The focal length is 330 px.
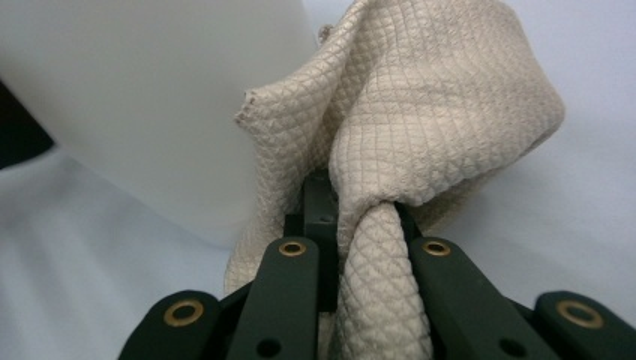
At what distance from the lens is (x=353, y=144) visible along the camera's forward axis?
3.57 inches

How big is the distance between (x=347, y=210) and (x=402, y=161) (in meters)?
0.02

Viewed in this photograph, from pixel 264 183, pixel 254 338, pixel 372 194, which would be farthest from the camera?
pixel 264 183

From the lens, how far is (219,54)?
0.11 metres

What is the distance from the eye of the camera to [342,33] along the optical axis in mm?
93

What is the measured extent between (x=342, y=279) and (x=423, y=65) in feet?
0.21

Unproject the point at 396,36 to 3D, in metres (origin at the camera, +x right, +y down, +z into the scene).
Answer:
(0.024, -0.043, 0.096)

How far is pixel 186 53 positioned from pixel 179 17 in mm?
10

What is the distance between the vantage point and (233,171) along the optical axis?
134 mm

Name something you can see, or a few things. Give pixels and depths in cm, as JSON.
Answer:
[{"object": "cloth", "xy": [420, 105], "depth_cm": 9.1}]

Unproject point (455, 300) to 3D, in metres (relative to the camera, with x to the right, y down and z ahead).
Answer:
(0.025, 0.022, 0.058)

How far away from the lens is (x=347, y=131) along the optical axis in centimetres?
9.5

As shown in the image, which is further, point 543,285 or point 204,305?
point 543,285

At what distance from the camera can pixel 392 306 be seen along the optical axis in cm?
6.4

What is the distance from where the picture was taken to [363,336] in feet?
0.21

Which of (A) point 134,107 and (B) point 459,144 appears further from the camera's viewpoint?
(A) point 134,107

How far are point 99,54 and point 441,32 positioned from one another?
101mm

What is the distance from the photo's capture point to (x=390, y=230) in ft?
0.25
